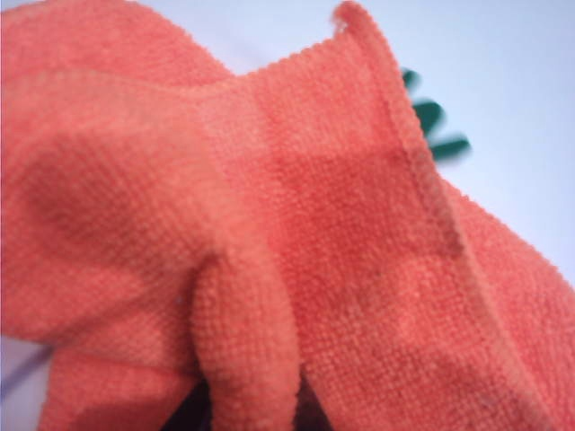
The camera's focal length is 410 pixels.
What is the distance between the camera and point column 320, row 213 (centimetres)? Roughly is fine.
11 cm.

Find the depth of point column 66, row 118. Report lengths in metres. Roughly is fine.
Roughly 0.09 m.

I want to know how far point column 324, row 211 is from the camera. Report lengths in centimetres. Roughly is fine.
That's 11 cm.

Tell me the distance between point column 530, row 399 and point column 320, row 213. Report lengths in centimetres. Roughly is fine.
Straight line: 6 cm.

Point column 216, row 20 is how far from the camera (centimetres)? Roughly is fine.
Roughly 13 cm from the viewpoint.

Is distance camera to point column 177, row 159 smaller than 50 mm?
No

